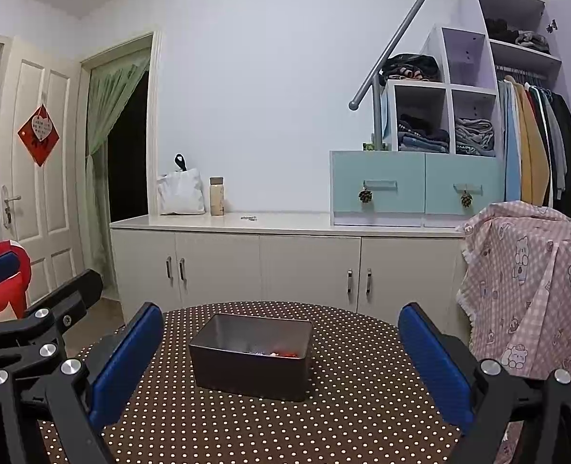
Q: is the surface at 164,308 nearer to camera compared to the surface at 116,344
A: nope
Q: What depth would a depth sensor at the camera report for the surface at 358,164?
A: Around 105.9 centimeters.
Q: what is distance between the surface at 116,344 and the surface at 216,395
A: Somewhere around 29.2 centimeters.
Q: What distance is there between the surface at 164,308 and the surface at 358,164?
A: It comes to 103.3 centimeters.
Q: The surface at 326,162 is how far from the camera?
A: The depth is 142.0 centimeters.
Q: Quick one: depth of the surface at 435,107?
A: About 109.9 centimeters.
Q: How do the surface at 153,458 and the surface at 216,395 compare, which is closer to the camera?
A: The surface at 153,458 is closest.
